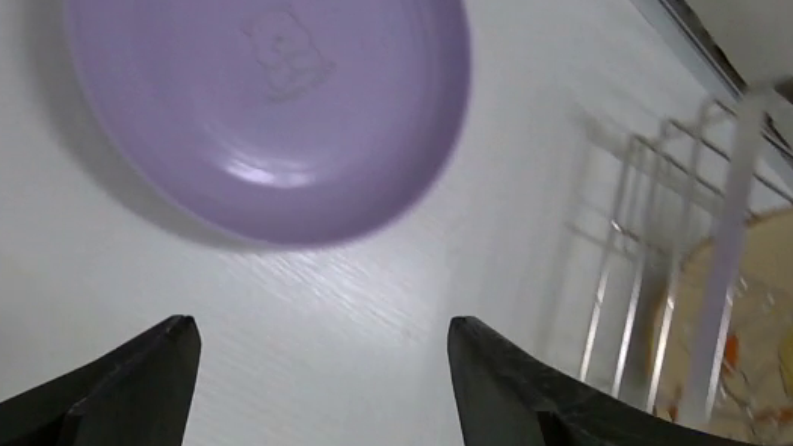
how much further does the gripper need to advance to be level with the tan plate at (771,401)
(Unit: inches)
2.9 in
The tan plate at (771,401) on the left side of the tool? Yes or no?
No
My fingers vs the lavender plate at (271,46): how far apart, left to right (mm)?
29 mm to the left
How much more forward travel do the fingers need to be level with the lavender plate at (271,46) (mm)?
178 mm
